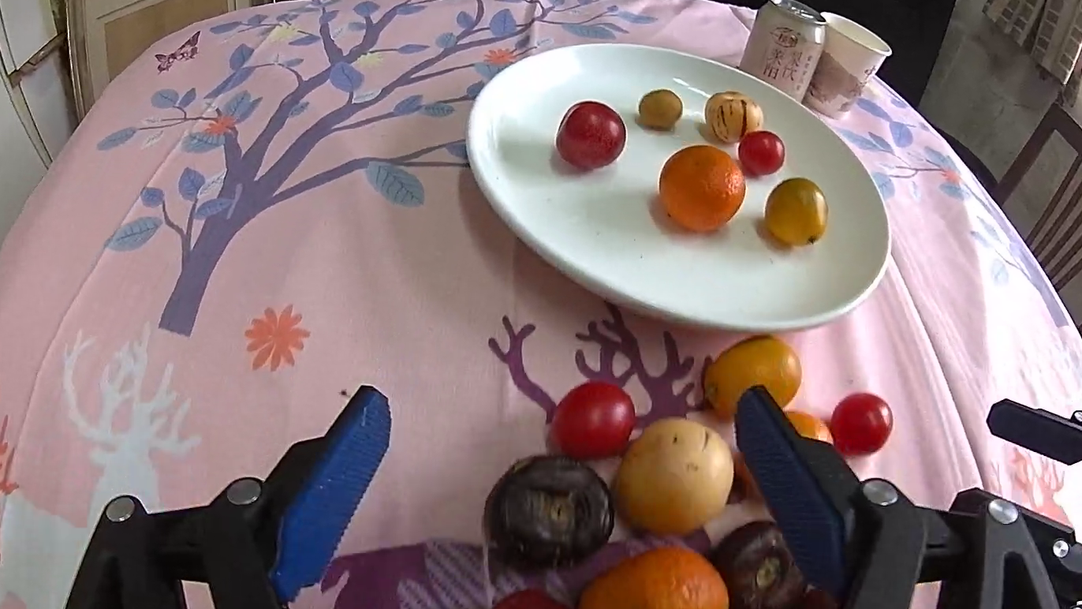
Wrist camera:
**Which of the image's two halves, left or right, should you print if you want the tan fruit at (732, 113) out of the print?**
left

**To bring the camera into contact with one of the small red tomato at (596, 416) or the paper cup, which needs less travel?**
the small red tomato

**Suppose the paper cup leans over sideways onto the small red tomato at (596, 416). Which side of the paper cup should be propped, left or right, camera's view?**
left

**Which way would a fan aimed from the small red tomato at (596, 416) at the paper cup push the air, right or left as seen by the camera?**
right

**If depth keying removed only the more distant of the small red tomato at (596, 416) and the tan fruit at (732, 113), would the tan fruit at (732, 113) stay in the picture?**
no

